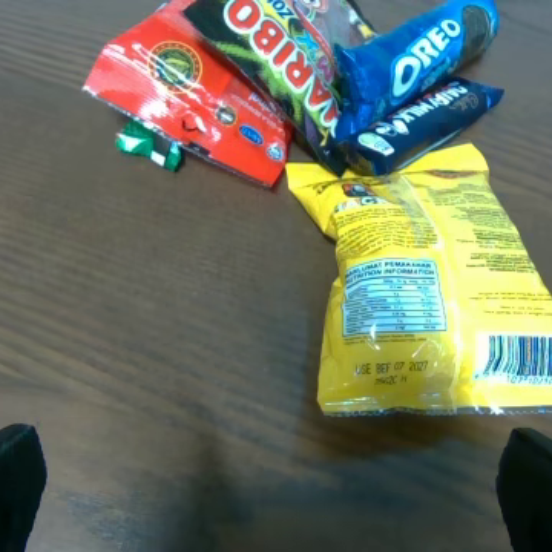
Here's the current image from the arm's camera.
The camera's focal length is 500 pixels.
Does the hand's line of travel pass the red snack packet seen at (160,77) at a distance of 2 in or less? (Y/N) N.
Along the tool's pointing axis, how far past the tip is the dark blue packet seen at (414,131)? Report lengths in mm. 219
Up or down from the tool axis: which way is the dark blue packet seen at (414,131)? up
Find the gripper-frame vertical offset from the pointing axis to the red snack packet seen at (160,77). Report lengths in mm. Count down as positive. -51
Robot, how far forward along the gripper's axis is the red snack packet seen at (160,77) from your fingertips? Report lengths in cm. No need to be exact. 21
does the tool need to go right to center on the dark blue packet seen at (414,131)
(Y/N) Y.
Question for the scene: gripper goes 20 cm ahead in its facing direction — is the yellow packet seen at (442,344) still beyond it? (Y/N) N.
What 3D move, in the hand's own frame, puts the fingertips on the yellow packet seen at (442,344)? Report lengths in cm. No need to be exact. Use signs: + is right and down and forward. (7, 4, 9)
